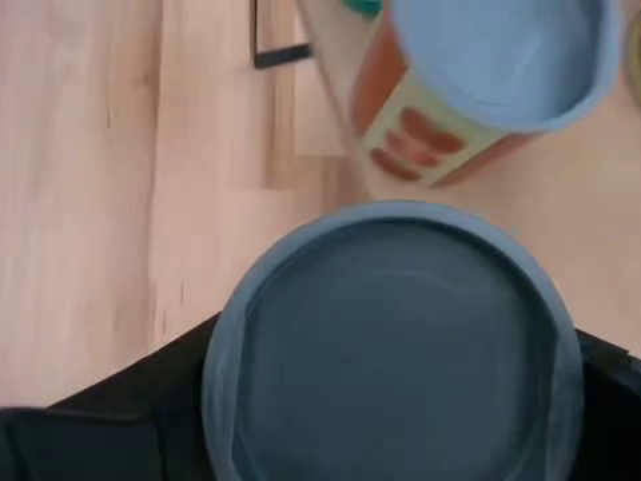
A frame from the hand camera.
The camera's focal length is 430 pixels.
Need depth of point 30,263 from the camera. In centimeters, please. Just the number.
27.7

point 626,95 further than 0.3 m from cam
Nope.

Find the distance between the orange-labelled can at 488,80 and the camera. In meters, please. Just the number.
0.109

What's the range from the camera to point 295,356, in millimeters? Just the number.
78

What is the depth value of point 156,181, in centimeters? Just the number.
29.4

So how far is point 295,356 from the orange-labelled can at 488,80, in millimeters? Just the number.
84

